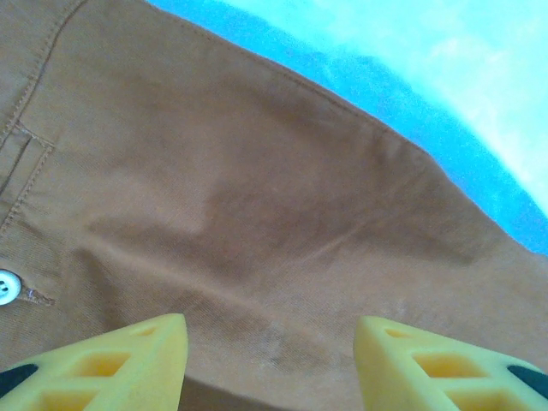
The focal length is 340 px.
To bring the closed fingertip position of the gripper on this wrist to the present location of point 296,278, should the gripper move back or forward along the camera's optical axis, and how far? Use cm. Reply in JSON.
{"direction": "forward", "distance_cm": 8.6}

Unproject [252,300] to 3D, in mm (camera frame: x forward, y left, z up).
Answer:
(175, 8, -48)

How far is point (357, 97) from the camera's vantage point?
173 mm

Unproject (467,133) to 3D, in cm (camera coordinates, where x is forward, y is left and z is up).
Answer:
(18.3, -10.9, 4.1)

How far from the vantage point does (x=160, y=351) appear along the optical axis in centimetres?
7.3

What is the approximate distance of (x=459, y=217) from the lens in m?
0.186

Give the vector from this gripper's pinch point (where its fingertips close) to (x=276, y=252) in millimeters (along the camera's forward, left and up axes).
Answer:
(84, -3, 11)

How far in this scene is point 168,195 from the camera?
6.51 inches

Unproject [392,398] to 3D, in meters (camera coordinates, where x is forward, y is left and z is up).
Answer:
(0.068, -0.025, -0.039)

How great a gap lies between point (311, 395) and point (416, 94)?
0.170 metres

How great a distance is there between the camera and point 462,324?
19.4 cm

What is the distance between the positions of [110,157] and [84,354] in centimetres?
11.3

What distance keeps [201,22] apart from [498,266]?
0.210 metres

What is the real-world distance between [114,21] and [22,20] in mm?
40

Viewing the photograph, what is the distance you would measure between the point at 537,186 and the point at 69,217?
9.89 inches

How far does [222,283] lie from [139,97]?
10.0cm

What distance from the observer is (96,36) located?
156 mm

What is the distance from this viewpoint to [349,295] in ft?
0.603

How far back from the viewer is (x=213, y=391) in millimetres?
173

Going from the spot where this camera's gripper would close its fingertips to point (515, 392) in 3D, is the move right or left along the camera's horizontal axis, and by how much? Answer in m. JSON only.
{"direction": "right", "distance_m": 0.041}

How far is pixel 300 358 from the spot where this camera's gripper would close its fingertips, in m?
0.096

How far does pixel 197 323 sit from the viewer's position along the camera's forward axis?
170 millimetres
